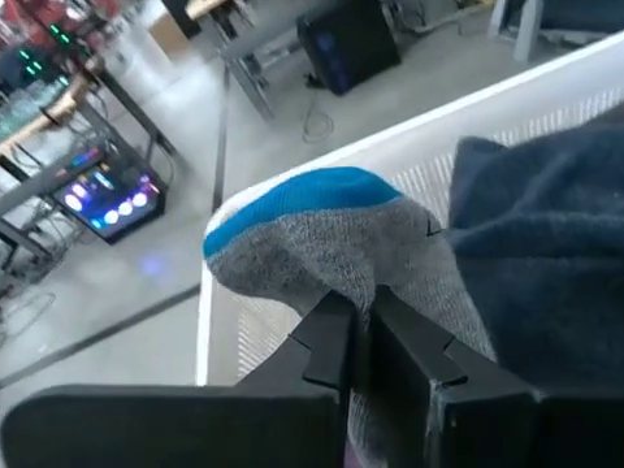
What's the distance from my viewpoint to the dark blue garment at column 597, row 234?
about 0.15 meters
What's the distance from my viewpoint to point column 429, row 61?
about 2.54 meters
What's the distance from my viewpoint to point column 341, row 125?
about 2.55 meters
